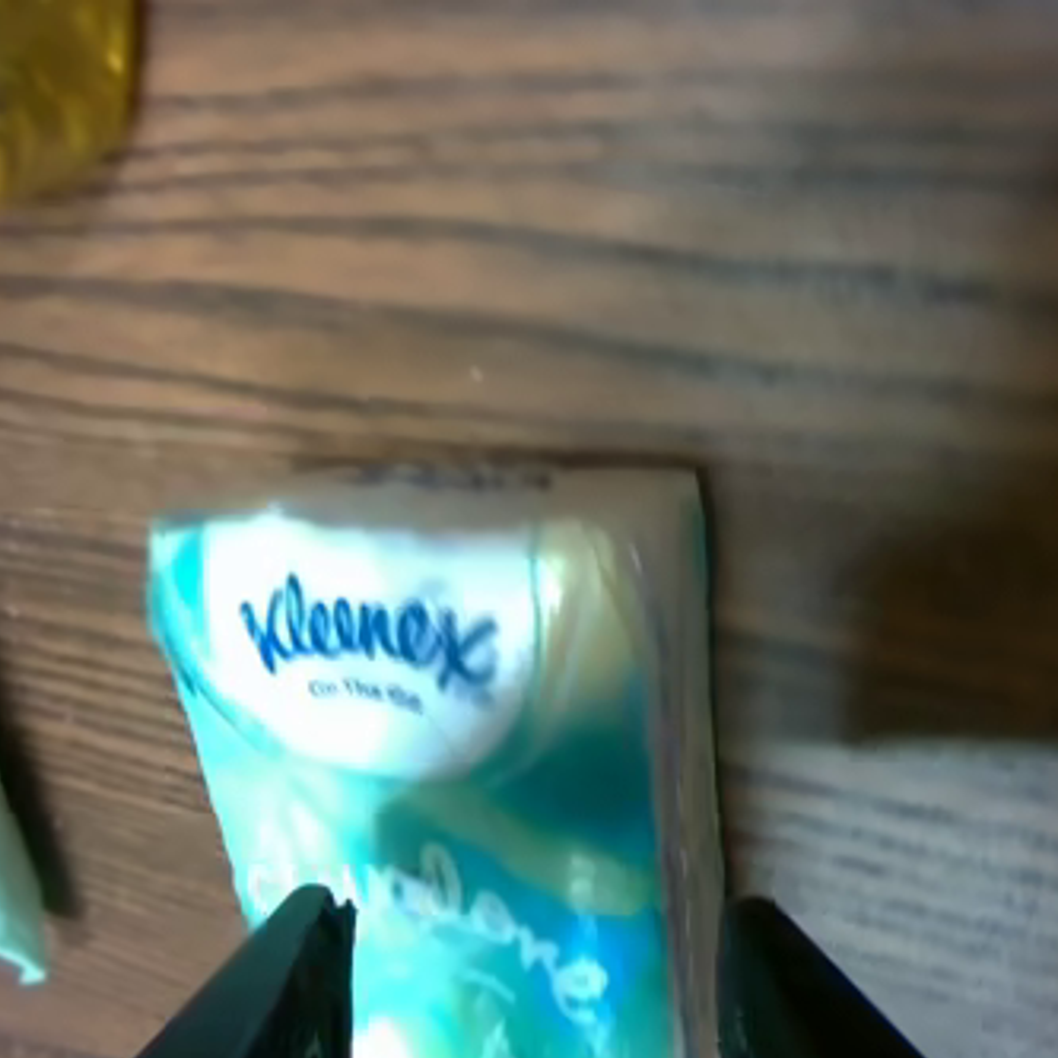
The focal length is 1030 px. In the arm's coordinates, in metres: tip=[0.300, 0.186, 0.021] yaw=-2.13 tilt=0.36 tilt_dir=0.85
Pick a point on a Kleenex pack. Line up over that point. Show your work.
Kleenex pack: pixel (462, 779)
Spot straight below the gripper: (564, 936)
Error right in the image ~ -0.010 m
Error up in the image ~ 0.015 m
Image right, in the arm's axes = (cos(yaw), sin(yaw)) = (cos(-2.13), sin(-2.13)) = (-0.531, -0.848)
Image up, in the arm's axes = (-sin(yaw), cos(yaw)) = (0.848, -0.531)
Move = error right * image right + error up * image up = -0.010 * (-0.531, -0.848) + 0.015 * (0.848, -0.531) = (0.018, 0.001) m
Target = tip + move = (0.300, 0.186) + (0.018, 0.001) = (0.318, 0.187) m
Distance to move = sqrt(0.018**2 + 0.001**2) = 0.018 m
Already lined up (within 0.02 m)? 0.018 < 0.02, so yes
